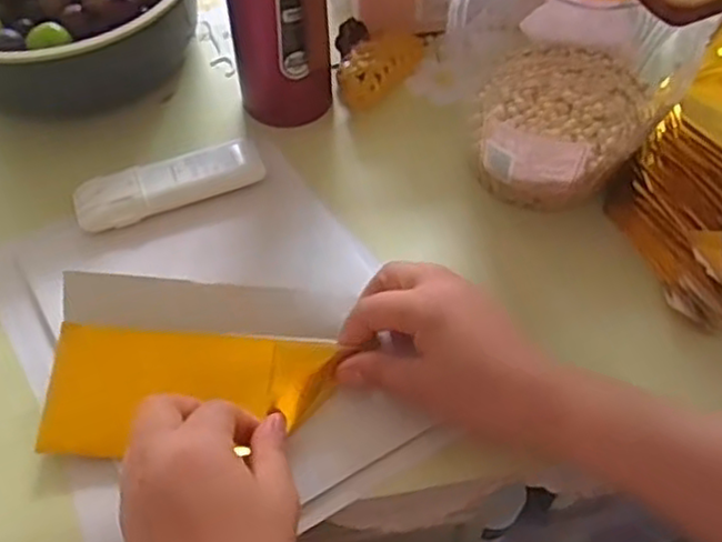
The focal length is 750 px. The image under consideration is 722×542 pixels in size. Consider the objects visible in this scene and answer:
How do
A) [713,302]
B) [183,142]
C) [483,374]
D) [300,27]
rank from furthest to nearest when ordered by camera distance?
[183,142] > [300,27] > [713,302] > [483,374]

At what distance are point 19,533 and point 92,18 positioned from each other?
1.280 feet

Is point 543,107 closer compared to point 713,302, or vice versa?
point 713,302

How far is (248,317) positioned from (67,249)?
141 millimetres

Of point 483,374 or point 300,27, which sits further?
point 300,27

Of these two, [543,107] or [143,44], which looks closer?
[543,107]

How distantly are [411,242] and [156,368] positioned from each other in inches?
7.37

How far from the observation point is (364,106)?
0.574 meters

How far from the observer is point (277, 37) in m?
0.511

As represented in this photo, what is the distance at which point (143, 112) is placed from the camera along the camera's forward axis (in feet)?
1.933

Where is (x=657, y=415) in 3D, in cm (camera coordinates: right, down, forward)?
(14.3, 7.0, 35.5)

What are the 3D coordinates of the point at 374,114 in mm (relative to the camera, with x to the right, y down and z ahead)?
(11, -117, 576)

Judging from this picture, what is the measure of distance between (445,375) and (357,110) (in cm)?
26.1

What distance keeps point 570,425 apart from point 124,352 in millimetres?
248

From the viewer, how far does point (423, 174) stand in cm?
54.3

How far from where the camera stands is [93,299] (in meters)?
0.445

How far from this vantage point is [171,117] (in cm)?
58.0

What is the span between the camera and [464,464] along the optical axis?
40.3 cm

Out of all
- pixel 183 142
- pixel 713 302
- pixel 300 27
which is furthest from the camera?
pixel 183 142

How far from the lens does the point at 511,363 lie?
1.236 ft

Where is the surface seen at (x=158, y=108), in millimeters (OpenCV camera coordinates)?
(-154, -123, 588)

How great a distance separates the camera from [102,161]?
22.15 inches

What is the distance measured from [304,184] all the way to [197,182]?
73mm
